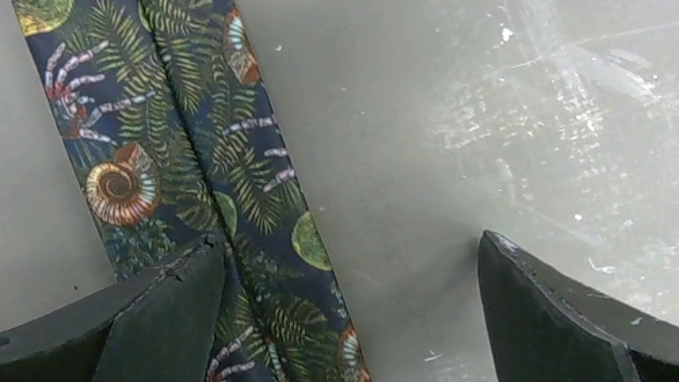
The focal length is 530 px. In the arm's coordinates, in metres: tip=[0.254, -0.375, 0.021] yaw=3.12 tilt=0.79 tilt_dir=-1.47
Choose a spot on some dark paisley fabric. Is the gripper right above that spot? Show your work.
Dark paisley fabric: at (128, 15)
Spot straight below the gripper: (350, 244)
Gap right in the image ≈ -0.051 m
Gap up in the image ≈ 0.062 m
Image right, in the arm's axes = (cos(yaw), sin(yaw)) = (cos(3.12), sin(3.12)) = (-1.000, 0.022)
Image up, in the arm's axes = (-sin(yaw), cos(yaw)) = (-0.022, -1.000)
Move = gap right · image right + gap up · image up = -0.051 · (-1.000, 0.022) + 0.062 · (-0.022, -1.000) = (0.050, -0.063) m
New position = tip + move = (0.254, -0.375) + (0.050, -0.063) = (0.304, -0.438) m
Distance to move = √(0.050² + (-0.063)²) = 0.080 m
Lined up (within 0.02 m)? 0.080 ≥ 0.02, so no
